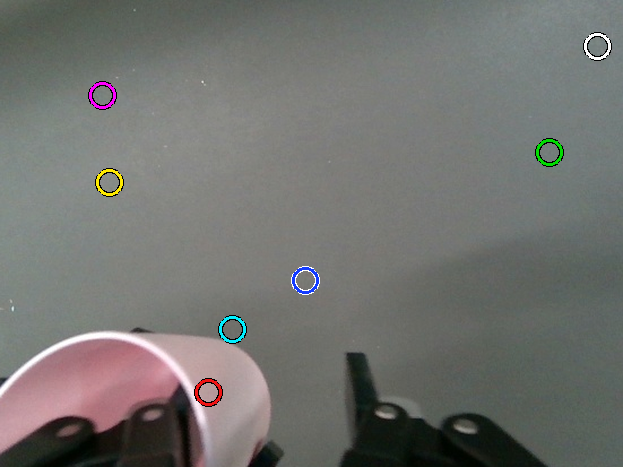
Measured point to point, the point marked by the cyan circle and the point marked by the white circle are 18.5 inches apart.
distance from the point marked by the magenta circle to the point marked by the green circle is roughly 18.8 inches
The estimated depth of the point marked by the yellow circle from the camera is 19.6 inches.
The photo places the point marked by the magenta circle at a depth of 18.9 inches.
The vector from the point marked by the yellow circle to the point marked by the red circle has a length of 16.9 inches.
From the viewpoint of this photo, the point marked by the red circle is 5.3 inches away.
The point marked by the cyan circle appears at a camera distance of 20.2 inches.
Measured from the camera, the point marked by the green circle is 16.9 inches away.
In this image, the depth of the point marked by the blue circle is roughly 19.2 inches.
